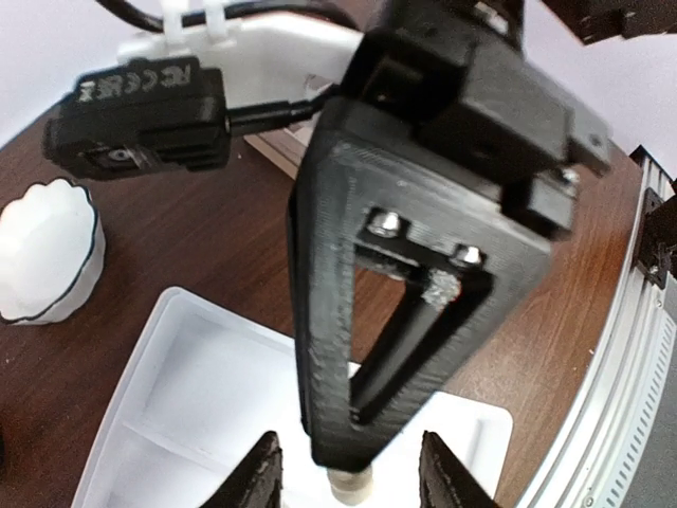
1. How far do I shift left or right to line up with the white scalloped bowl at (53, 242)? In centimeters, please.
I'd say 28.5 cm left.
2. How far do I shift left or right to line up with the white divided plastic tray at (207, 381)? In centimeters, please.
I'd say 10.8 cm left.
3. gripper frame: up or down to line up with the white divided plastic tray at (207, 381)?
It's down.
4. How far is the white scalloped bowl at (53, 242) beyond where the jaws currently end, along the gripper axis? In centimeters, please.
Still 18.1 cm.
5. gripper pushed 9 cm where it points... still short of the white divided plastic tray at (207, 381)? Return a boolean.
True
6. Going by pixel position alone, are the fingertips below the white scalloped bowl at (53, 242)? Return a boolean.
True.
